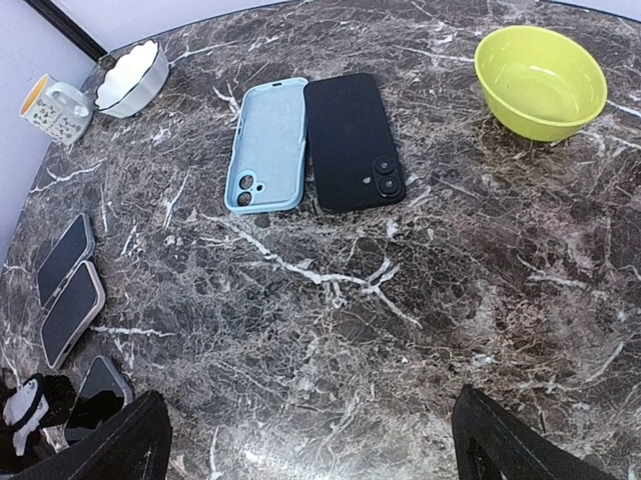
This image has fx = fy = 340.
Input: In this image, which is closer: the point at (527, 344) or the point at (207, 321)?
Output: point at (527, 344)
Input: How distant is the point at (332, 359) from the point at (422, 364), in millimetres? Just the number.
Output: 67
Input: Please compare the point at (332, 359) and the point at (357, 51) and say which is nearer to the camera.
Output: point at (332, 359)
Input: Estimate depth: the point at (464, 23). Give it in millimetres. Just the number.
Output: 301
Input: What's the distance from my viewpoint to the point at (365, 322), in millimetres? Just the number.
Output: 246
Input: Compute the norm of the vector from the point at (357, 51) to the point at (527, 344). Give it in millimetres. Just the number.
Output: 327
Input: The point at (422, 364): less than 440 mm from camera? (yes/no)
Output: Yes.
